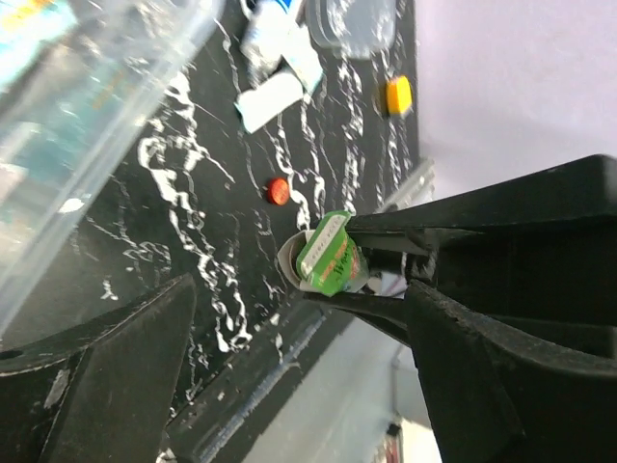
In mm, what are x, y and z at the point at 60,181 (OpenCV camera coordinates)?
(-139, -30, 216)

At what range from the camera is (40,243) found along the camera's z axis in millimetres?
212

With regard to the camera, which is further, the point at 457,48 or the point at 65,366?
the point at 457,48

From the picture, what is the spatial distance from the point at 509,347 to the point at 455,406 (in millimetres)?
29

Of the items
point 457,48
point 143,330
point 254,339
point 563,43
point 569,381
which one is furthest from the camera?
point 457,48

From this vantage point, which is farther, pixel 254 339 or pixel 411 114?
pixel 411 114

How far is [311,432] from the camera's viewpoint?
526 millimetres

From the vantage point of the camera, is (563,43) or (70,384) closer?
(70,384)

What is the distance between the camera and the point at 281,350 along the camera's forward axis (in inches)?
16.96

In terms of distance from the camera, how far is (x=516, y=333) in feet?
0.284

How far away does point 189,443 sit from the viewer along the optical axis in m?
0.333

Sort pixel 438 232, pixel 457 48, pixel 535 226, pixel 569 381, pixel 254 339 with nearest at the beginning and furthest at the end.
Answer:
pixel 569 381 → pixel 535 226 → pixel 438 232 → pixel 254 339 → pixel 457 48

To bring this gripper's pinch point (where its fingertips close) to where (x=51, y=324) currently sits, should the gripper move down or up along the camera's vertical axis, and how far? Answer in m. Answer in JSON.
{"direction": "down", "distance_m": 0.035}

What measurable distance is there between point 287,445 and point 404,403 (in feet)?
1.349

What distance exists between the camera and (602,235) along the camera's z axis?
0.133 m

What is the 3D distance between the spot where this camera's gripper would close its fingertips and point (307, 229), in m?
0.285

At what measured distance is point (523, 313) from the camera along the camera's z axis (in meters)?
0.157

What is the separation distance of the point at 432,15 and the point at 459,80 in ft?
0.380

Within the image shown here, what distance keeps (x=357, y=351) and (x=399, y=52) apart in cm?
47.0

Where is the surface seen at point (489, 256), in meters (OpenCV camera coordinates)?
(0.087, 0.010, 0.174)

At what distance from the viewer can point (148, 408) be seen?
104 millimetres

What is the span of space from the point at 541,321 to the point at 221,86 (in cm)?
27.1

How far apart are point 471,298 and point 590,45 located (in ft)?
1.901

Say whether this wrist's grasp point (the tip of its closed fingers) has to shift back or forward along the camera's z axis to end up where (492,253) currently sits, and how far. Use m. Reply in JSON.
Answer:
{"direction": "forward", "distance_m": 0.023}

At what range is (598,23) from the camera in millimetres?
525

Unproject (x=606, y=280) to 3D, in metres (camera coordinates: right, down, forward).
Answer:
(0.106, 0.016, 0.129)

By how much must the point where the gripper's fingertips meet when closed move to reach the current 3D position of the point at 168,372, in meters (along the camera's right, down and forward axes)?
(-0.040, 0.025, -0.031)
